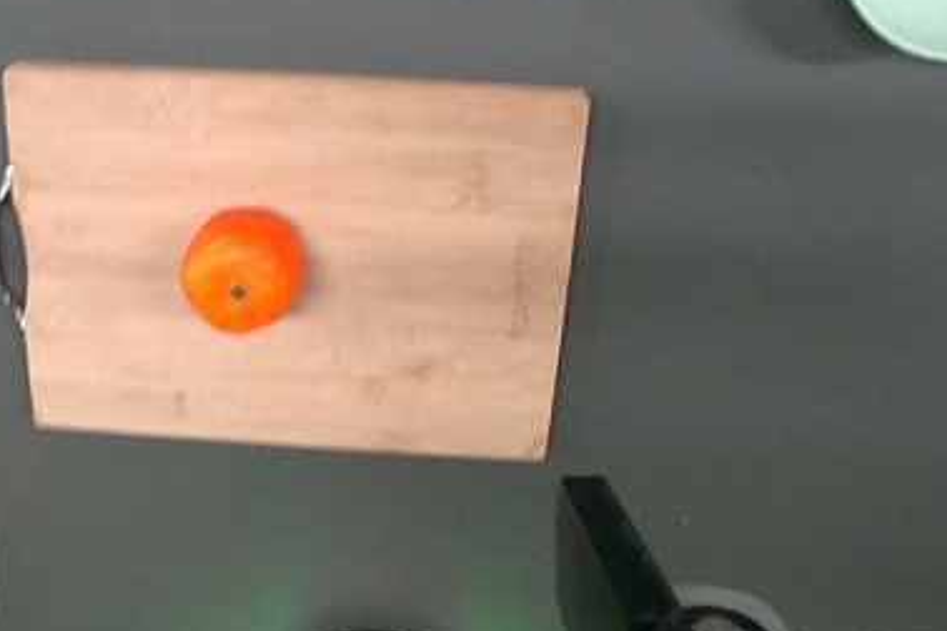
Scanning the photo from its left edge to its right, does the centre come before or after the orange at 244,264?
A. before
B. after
B. after
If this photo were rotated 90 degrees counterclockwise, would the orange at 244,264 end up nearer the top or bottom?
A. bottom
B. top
A. bottom
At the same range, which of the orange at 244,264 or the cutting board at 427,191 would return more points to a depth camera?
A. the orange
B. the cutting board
B. the cutting board
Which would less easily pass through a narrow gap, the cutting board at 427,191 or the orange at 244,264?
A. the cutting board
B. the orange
A. the cutting board
